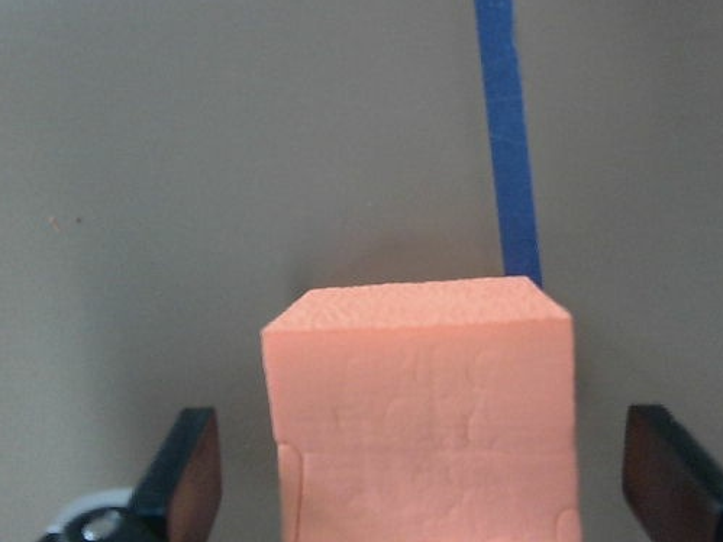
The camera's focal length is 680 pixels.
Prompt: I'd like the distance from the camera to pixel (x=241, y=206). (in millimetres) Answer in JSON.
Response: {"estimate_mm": 189}

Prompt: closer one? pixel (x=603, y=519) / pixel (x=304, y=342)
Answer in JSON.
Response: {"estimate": "pixel (x=304, y=342)"}

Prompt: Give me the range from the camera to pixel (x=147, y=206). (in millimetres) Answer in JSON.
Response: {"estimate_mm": 191}

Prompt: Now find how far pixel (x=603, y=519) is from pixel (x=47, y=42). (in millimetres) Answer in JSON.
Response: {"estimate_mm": 205}

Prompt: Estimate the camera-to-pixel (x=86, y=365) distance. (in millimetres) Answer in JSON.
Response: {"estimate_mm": 198}

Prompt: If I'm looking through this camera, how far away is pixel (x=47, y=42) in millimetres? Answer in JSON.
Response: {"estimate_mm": 189}

